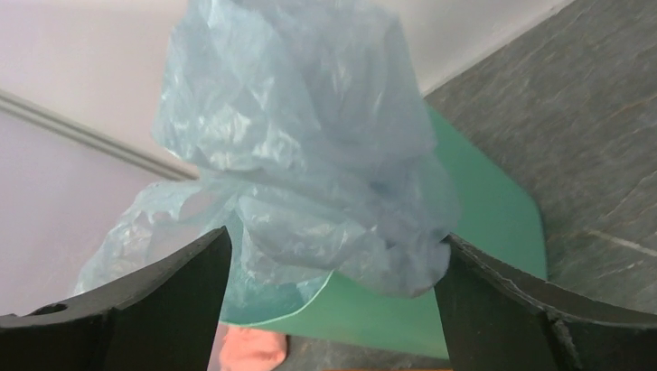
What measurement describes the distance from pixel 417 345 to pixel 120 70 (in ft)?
2.224

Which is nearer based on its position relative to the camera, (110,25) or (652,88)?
(652,88)

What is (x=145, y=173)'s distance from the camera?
918mm

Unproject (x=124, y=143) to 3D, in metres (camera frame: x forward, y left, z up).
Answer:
(0.879, 0.458, 0.095)

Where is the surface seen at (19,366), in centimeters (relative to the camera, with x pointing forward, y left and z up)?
(5.1, 4.1, -2.4)

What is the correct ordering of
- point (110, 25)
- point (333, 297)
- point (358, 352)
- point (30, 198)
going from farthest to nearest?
point (30, 198), point (110, 25), point (358, 352), point (333, 297)

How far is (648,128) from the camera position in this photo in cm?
35.0

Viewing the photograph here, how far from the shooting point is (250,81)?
123 mm

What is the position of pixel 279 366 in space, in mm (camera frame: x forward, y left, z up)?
(646, 81, -303)

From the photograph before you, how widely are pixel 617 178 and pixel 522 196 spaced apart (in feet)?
0.272

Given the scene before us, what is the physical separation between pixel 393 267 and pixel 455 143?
21.8cm

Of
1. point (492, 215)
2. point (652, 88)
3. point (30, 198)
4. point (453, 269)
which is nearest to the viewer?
point (453, 269)

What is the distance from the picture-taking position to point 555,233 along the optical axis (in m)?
0.378

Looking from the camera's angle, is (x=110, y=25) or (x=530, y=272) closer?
(x=530, y=272)

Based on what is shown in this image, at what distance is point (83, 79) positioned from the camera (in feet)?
2.374

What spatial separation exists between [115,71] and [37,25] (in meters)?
0.123

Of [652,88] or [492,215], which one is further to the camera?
[652,88]

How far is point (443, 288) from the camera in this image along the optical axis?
0.128 meters

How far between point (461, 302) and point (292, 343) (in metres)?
0.589

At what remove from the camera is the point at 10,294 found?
0.685m

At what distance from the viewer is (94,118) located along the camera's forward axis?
819 millimetres

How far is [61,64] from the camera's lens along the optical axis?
0.698m

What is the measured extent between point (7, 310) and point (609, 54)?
3.164ft
